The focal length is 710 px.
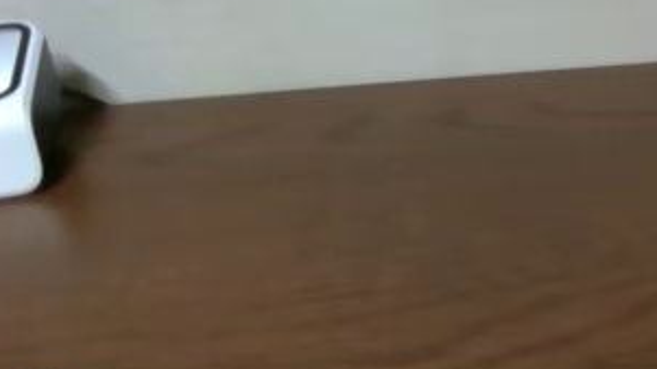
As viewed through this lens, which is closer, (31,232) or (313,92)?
(31,232)

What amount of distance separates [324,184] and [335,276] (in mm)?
100

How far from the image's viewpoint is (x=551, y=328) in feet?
1.112

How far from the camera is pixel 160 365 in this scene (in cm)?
35.2

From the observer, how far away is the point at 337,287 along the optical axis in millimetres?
388

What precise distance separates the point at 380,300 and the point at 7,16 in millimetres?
403

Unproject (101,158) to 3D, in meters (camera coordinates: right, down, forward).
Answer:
(-0.164, -0.019, 0.546)

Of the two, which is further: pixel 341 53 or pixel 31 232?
pixel 341 53

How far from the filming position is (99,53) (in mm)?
605

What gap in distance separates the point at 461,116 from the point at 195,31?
22.7 centimetres

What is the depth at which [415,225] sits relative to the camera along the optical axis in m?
0.429

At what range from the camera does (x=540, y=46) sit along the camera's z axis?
1.954 feet

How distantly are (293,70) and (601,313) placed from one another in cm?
35.2

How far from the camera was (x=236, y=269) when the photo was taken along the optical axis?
0.410 metres

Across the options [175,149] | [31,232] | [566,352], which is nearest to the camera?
[566,352]

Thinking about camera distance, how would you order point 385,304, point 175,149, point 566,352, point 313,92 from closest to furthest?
point 566,352, point 385,304, point 175,149, point 313,92

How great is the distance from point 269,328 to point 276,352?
0.018m

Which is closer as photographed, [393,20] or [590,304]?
[590,304]

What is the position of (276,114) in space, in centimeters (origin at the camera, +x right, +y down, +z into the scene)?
(-4.0, -5.6, 58.2)

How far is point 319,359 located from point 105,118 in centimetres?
34.6

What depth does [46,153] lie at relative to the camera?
0.518 metres

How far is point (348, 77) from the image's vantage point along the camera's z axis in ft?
2.010

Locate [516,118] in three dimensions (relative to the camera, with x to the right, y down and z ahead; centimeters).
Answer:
(14.7, -5.1, 53.7)
